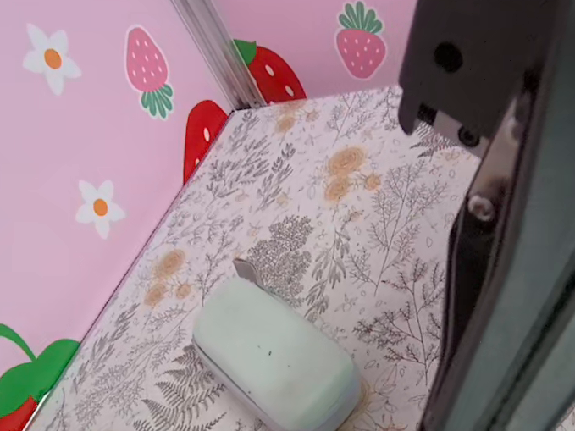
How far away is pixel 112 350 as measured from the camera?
0.594 metres

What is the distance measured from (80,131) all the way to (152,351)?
0.264 m

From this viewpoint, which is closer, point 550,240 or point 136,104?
point 550,240

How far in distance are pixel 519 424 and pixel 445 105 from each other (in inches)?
3.12

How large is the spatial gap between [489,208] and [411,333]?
32.2cm

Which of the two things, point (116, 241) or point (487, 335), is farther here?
point (116, 241)

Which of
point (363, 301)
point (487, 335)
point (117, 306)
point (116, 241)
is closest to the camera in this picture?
point (487, 335)

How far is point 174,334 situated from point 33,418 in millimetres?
186

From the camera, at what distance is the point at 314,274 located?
52.8cm

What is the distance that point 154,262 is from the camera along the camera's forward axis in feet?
2.202

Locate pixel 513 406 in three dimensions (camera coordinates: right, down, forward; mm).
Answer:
(31, 25, 73)

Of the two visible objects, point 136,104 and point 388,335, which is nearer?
point 388,335

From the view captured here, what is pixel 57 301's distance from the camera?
2.130 ft

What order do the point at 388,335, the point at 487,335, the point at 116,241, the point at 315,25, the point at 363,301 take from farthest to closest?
1. the point at 315,25
2. the point at 116,241
3. the point at 363,301
4. the point at 388,335
5. the point at 487,335

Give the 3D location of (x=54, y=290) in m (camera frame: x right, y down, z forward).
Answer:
(-0.254, 0.083, 0.649)

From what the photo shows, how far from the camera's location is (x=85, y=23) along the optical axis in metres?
0.711

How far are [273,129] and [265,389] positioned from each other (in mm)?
411

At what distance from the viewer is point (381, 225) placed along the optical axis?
20.99 inches

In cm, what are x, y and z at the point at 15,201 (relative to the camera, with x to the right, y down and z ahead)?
(-27.5, -0.5, 62.7)

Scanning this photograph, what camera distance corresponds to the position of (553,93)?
0.086 metres

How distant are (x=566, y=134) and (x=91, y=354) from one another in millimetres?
595

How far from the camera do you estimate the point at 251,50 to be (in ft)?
2.771

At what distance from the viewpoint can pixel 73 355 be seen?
2.149 feet
